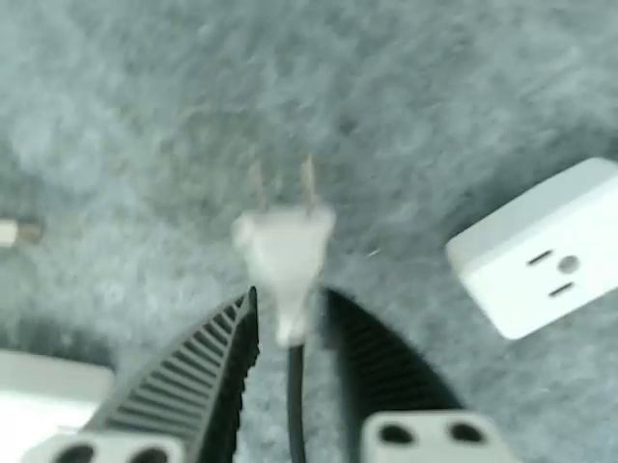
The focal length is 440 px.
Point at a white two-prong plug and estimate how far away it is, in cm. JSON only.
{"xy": [283, 248], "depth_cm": 11.4}
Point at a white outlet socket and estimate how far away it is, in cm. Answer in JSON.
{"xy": [541, 252], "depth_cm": 11.3}
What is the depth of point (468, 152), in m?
0.127
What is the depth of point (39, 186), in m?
0.130
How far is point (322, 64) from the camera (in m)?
0.118
